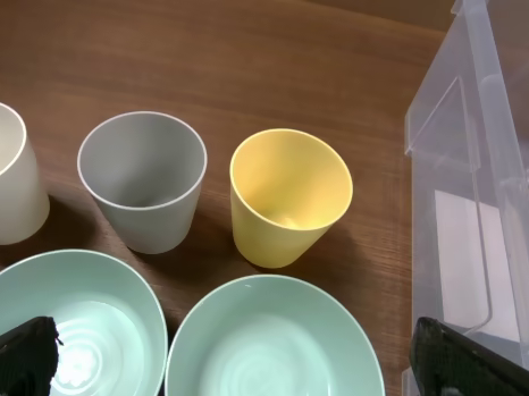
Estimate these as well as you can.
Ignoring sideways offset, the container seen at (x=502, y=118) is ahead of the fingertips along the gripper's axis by 12.8 centimeters.
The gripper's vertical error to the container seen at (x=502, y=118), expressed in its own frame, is 2.7 centimeters up.
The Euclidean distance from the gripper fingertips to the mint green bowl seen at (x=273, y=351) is 16.9 centimeters.
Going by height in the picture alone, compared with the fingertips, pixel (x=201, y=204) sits higher.
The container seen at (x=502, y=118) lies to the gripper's right.
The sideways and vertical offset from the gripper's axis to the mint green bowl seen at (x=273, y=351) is 2.5 centimeters to the right and 12.6 centimeters down.
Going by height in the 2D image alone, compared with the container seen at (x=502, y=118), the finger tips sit lower.
